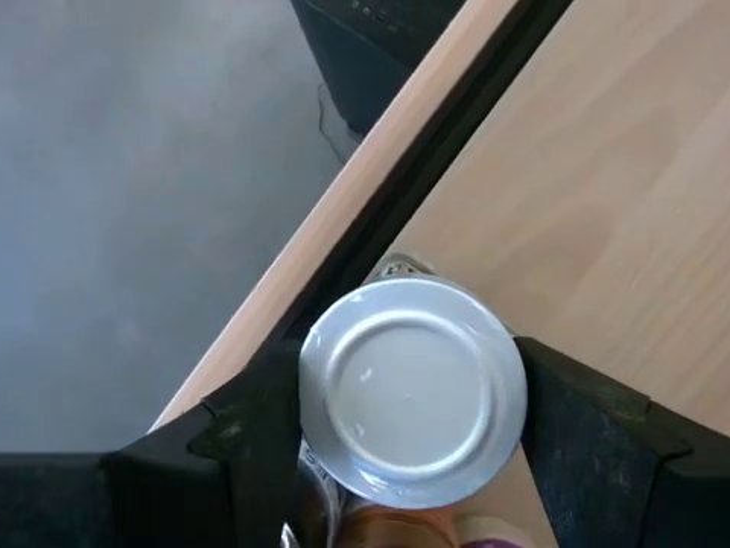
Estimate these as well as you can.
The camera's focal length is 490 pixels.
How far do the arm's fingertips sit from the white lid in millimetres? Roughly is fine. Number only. 20
